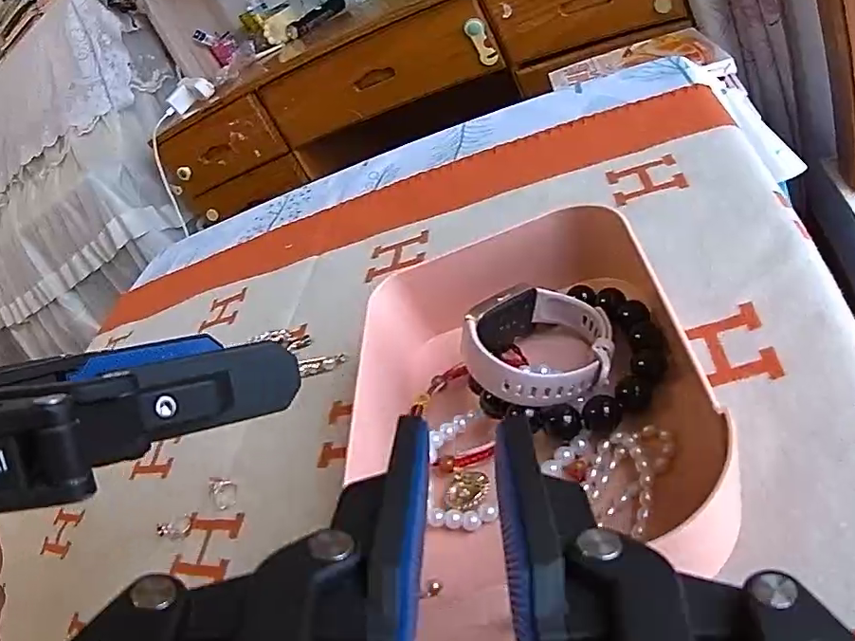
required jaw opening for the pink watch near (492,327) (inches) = 2
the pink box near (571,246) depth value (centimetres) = 28
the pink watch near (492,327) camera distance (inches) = 10
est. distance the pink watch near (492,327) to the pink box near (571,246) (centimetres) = 7
